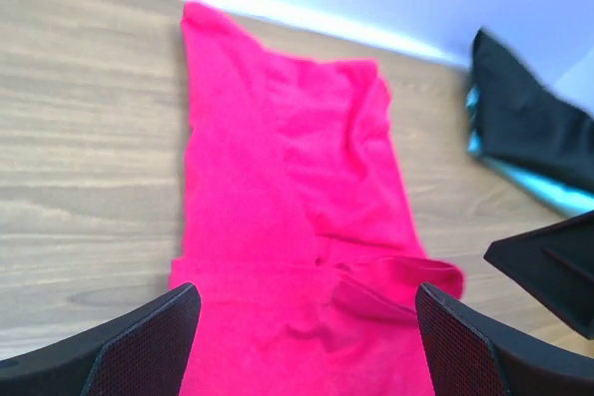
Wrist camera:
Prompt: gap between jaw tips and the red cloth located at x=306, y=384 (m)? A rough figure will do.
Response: 0.13 meters

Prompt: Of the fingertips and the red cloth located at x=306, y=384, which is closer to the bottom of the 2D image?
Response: the red cloth located at x=306, y=384

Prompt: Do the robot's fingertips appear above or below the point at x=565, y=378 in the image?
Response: above

